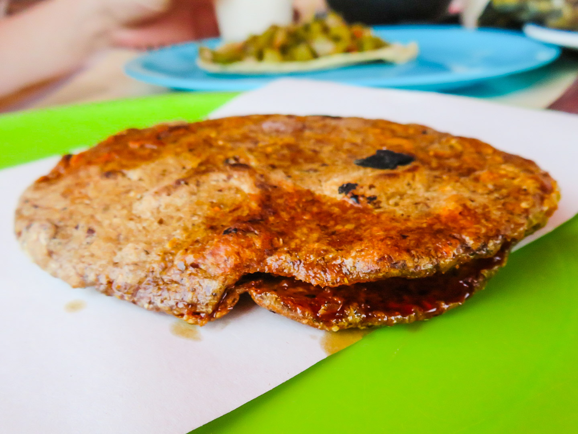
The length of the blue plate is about 224 mm.
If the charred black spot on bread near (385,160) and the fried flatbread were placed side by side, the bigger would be the fried flatbread.
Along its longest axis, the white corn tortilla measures 116 mm.
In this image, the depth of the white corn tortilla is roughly 388 mm.
